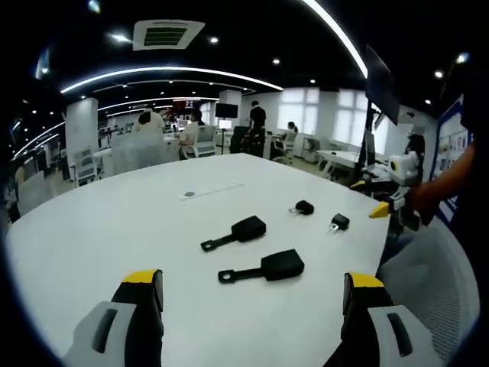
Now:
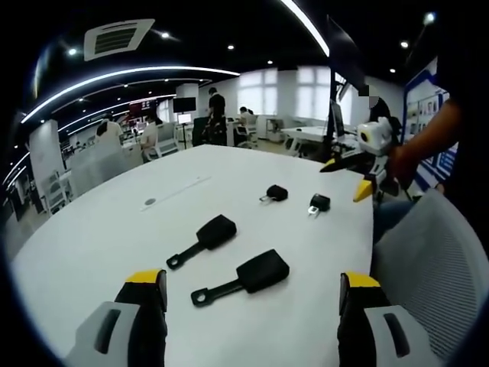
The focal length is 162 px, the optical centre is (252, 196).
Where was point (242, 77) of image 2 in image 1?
[285, 92]
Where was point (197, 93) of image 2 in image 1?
[240, 101]
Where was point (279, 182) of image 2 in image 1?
[307, 199]
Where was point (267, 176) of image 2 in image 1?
[297, 191]
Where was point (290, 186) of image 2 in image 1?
[317, 203]
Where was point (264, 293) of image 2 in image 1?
[280, 283]
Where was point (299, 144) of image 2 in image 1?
[332, 167]
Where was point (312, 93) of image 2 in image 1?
[351, 118]
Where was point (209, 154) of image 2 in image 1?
[246, 163]
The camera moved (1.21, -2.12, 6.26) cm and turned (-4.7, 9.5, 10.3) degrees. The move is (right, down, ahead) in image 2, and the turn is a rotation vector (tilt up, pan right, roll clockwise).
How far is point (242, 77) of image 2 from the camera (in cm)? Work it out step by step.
Match in image 1: (285, 92)
Lens distortion: too large to triangulate
Depth ≈ 402.5 cm
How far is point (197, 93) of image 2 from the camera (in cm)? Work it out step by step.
Match in image 1: (240, 101)
Lens distortion: too large to triangulate
Depth ≈ 497.7 cm
